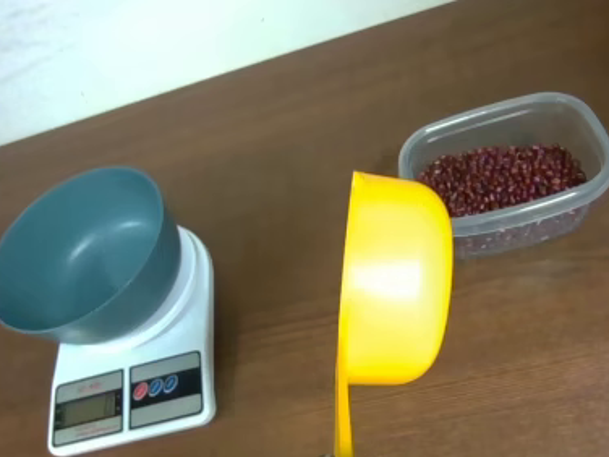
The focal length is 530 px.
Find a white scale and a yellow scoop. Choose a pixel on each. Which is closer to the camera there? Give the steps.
White scale: pixel (132, 383), depth ≈ 45.6 cm
Yellow scoop: pixel (399, 256), depth ≈ 12.9 cm
Compare the depths: 12.9 < 45.6
Closer to the camera: yellow scoop
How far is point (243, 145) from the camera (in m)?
0.615
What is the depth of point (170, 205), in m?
0.592
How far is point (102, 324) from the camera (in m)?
0.410
